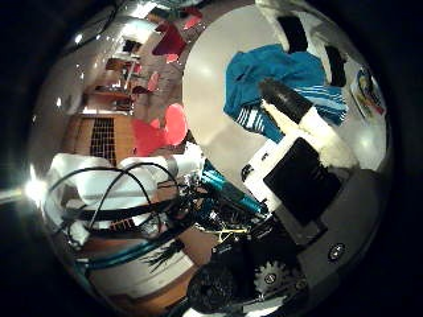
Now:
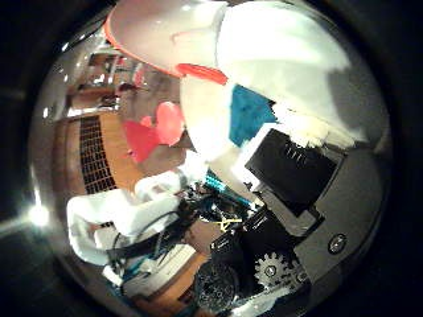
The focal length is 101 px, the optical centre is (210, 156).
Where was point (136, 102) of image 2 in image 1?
[150, 108]
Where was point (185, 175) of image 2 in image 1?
[177, 163]
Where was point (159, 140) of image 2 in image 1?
[165, 140]
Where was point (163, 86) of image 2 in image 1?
[175, 93]
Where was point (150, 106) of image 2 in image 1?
[161, 112]
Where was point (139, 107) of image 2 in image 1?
[152, 113]
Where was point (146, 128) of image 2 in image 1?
[154, 128]
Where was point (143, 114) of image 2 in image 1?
[154, 117]
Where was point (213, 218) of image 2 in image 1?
[212, 228]
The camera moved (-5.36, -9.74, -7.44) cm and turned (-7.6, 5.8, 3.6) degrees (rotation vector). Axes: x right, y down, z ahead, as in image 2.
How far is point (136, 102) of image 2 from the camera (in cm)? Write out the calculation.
Same point in image 1: (150, 108)
Lens distortion: too large to triangulate
Estimated depth ≈ 207.8 cm
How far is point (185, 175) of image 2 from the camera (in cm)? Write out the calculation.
Same point in image 1: (177, 163)
Lens distortion: small
Corrected for the turn = (177, 163) rotated by (7.6, -5.8, -3.6) degrees = (165, 152)
Disparity in y = 152 − 175 = -23 px
Pixels from centre = 152 − 156 = -4 px
Depth = (focal length × move down − pixels from centre × move ahead) / disparity = (101 × (-9.74) − (-4) × (-7.44)) / (-23) = (-983.74 − 29.76) / (-23) = -1013.5 / (-23) = 44.1 cm
